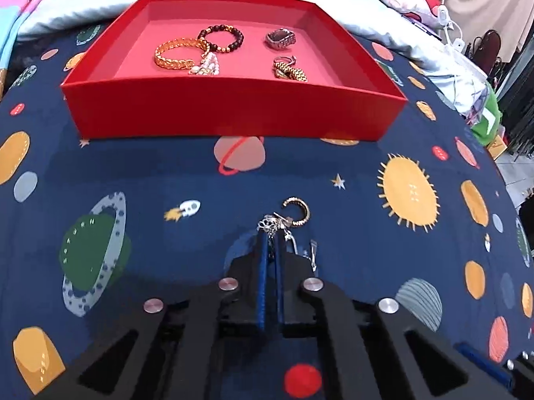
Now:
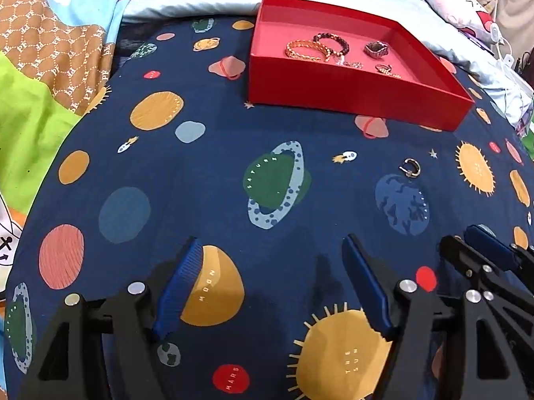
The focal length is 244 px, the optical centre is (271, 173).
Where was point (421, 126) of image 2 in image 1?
[326, 141]
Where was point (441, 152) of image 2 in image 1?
[353, 177]
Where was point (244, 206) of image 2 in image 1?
[59, 286]
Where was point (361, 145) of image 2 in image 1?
[212, 187]
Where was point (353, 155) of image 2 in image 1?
[195, 206]
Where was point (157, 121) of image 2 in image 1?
[6, 173]
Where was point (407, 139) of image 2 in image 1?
[294, 167]
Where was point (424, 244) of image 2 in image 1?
hidden
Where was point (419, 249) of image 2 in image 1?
[292, 343]
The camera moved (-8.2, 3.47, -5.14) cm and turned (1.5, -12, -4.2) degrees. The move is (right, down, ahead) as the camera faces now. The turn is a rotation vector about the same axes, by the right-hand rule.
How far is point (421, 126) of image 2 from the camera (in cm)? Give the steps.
In image 1: (326, 141)
Lens distortion: too large to triangulate
Estimated depth ≈ 22.5 cm
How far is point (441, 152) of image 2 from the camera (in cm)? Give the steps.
In image 1: (353, 177)
Lens distortion: too large to triangulate
Estimated depth ≈ 20.7 cm
